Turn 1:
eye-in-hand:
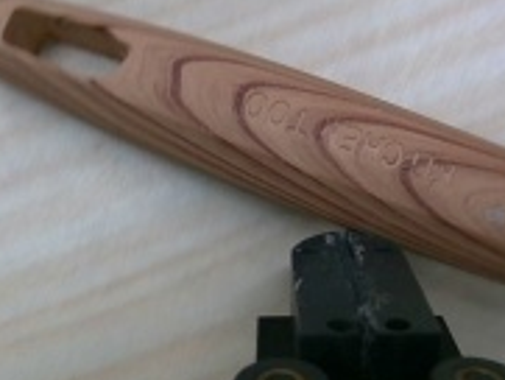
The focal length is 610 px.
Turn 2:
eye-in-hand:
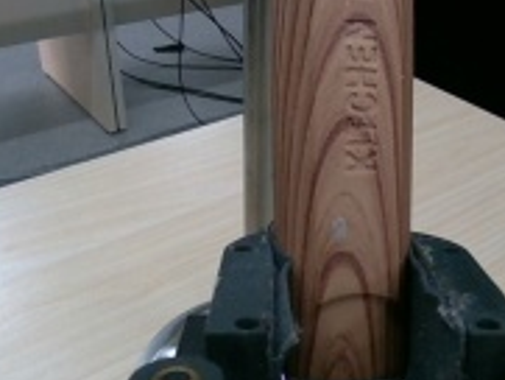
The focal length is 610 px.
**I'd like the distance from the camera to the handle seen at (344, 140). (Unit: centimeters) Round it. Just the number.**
10

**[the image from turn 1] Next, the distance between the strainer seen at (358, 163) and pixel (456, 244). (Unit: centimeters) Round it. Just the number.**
2

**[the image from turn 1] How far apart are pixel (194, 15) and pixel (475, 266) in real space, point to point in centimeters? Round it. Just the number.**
7

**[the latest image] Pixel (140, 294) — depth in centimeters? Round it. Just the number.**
42

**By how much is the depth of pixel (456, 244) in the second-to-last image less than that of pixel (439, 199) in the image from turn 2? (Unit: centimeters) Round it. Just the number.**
43

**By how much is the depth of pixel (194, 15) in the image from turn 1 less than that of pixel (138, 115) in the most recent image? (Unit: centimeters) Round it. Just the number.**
198

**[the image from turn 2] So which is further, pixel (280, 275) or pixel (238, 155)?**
pixel (238, 155)

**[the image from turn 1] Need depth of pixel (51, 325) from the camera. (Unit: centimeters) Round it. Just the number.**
12

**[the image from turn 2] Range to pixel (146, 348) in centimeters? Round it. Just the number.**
38

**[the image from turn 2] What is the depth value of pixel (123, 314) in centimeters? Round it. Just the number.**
41

